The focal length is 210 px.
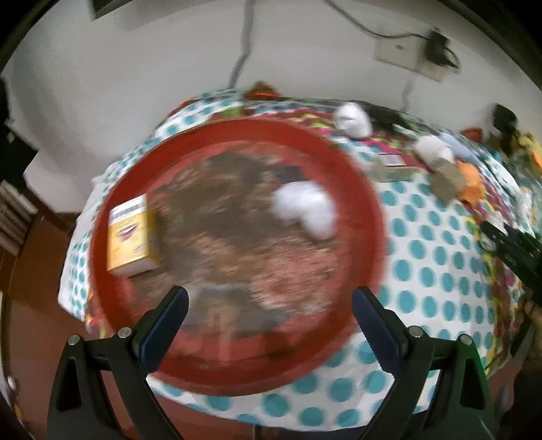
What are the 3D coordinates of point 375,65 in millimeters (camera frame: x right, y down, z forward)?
(209, -326, 276)

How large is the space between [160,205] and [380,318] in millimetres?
262

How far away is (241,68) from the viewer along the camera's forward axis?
32.6 centimetres

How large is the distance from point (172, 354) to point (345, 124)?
1.209 feet

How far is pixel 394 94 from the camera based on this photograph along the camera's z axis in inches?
12.68

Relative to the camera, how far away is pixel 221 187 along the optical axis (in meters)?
0.251

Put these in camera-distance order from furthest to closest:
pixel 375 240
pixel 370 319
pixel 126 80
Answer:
1. pixel 126 80
2. pixel 375 240
3. pixel 370 319

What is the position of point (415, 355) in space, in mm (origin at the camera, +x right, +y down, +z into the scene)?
(51, 44, 50)

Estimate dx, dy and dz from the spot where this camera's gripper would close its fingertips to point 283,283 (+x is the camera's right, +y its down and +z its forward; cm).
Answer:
(1.3, 1.5, 5.8)

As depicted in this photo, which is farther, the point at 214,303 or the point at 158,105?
the point at 158,105

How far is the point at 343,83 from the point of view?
332 mm

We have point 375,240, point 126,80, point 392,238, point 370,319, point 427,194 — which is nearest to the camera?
point 370,319

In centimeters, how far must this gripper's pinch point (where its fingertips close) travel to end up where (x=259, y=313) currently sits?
6.1

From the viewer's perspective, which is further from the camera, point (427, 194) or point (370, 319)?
point (427, 194)

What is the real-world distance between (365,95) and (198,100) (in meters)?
0.345

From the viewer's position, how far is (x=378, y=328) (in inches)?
2.96

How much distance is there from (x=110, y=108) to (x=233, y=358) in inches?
25.57

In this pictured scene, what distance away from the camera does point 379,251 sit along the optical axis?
158 millimetres

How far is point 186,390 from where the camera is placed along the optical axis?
10.9 centimetres

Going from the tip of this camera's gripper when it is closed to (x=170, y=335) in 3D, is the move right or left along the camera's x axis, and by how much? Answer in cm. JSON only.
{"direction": "left", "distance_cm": 4.6}

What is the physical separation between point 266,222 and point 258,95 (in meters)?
0.297

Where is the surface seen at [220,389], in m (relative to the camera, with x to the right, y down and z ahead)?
(-0.034, 0.111, 0.111)

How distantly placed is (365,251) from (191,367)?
0.196 meters

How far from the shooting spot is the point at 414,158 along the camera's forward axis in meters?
0.273

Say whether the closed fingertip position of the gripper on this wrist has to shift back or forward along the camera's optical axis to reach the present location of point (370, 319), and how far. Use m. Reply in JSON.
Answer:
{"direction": "back", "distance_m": 0.047}

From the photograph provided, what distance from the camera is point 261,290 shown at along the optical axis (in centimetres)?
18.6

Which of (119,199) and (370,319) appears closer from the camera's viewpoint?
(370,319)
